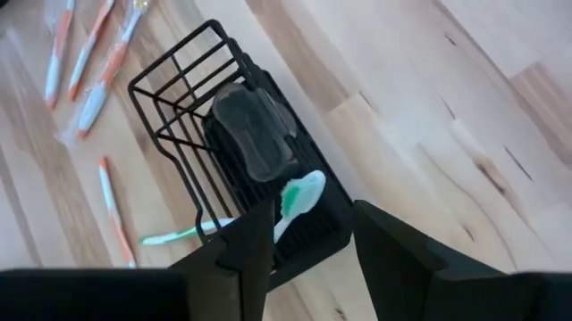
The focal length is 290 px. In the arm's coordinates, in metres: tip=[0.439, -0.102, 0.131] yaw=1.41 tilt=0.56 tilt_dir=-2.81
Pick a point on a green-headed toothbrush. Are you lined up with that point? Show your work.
Green-headed toothbrush: pixel (299, 196)
Spot straight below the gripper: (346, 203)
Offset right in the image ≈ -0.013 m
Offset up in the image ≈ 0.005 m
Image right, in the arm's axes = (cos(yaw), sin(yaw)) = (cos(1.41), sin(1.41)) = (0.160, 0.987)
Image up, in the arm's axes = (-sin(yaw), cos(yaw)) = (-0.987, 0.160)
Move = offset right × image right + offset up × image up = -0.013 × (0.160, 0.987) + 0.005 × (-0.987, 0.160) = (-0.007, -0.012) m
New position = tip + move = (0.439, -0.102) + (-0.007, -0.012) = (0.432, -0.114) m
Length of the move = √((-0.007)² + (-0.012)²) = 0.014 m
Lined up (within 0.02 m)? 0.014 < 0.02, so yes
